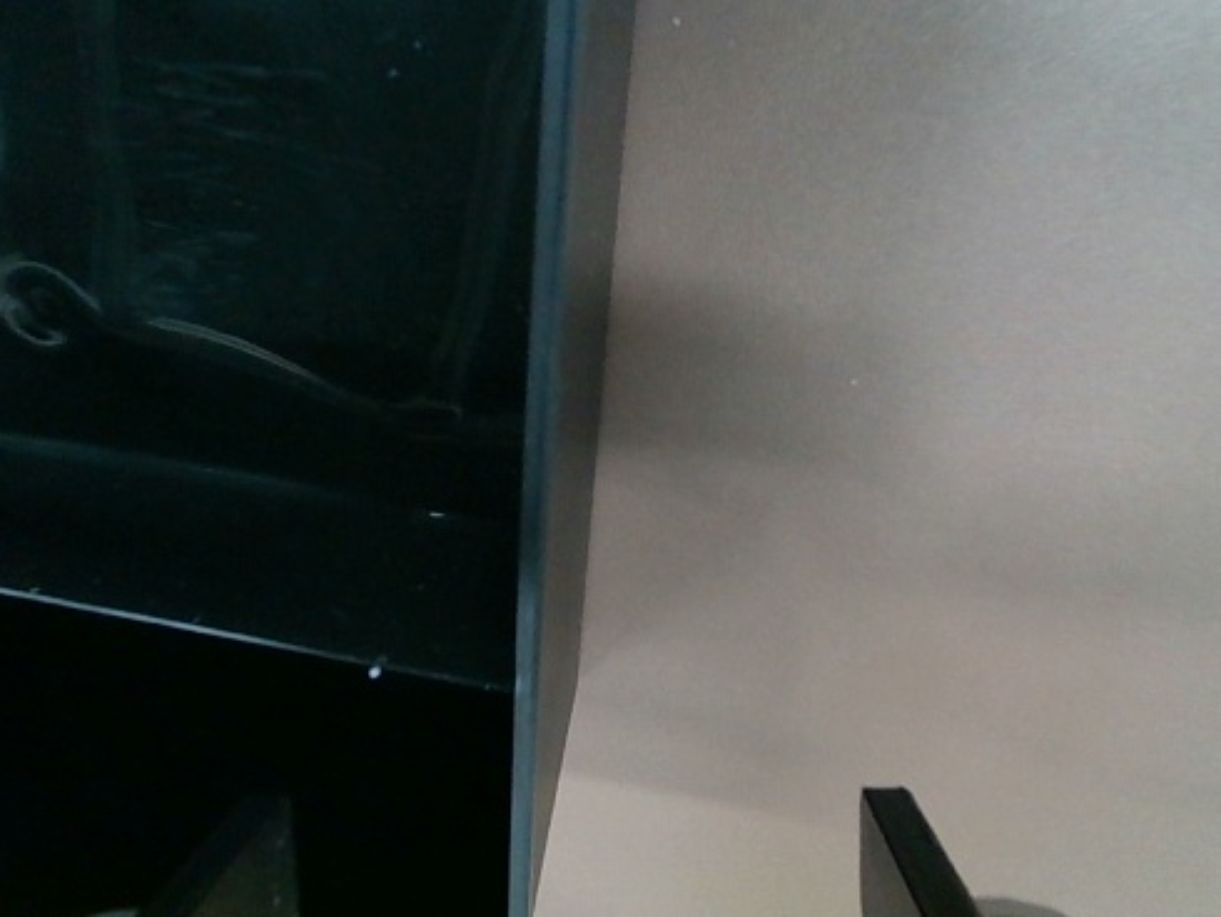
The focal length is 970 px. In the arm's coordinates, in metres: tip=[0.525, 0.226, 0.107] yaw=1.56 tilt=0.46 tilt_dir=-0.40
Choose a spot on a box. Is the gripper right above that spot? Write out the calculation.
Box: pixel (228, 153)
Spot straight below the gripper: (670, 480)
Error right in the image ≈ -0.104 m
Error up in the image ≈ 0.083 m
Image right, in the arm's axes = (cos(yaw), sin(yaw)) = (cos(1.56), sin(1.56)) = (0.011, 1.000)
Image up, in the arm's axes = (-sin(yaw), cos(yaw)) = (-1.000, 0.011)
Move = error right · image right + error up · image up = -0.104 · (0.011, 1.000) + 0.083 · (-1.000, 0.011) = (-0.084, -0.103) m
Target = tip + move = (0.525, 0.226) + (-0.084, -0.103) = (0.441, 0.123) m
Distance to move = √((-0.084)² + (-0.103)²) = 0.133 m
Lined up (within 0.02 m)? 0.133 ≥ 0.02, so no
